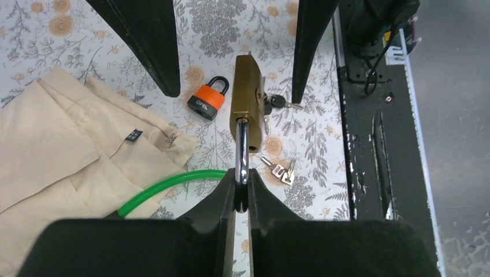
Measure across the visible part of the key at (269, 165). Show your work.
Real span ≈ 3.8 cm
Endpoints: (262, 161), (283, 174)
Apparent span = √((283 − 262)² + (174 − 161)²) = 25 px
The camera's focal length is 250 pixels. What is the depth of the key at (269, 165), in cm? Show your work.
Depth = focal length × real span ÷ apparent span = 250 × 3.8 ÷ 25 = 38.0 cm
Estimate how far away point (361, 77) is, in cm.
41.8
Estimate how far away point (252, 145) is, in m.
0.139
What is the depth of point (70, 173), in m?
0.298
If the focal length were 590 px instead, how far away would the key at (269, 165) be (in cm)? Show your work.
Depth = focal length × real span ÷ apparent span = 590 × 3.8 ÷ 25 = 89.7 cm
